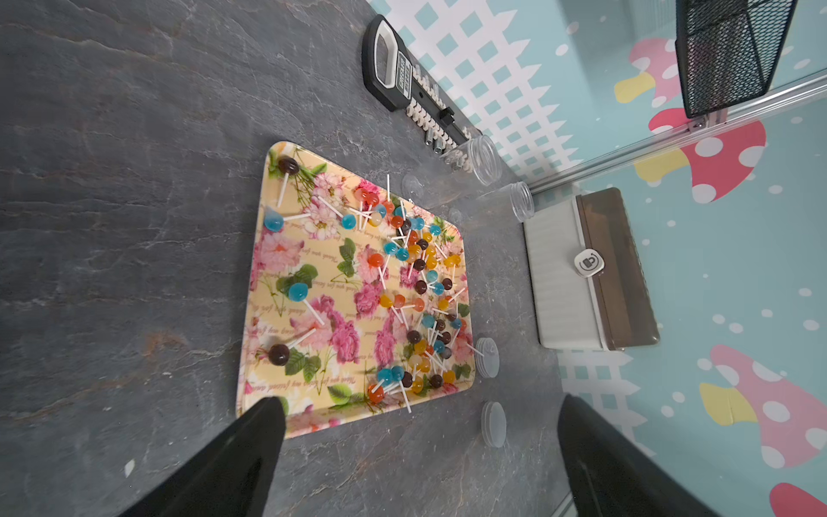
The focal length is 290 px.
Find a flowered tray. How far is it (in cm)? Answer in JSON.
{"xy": [317, 253], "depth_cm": 25.3}
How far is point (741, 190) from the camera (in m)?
0.642
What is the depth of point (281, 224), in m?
0.223
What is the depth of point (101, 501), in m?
0.137
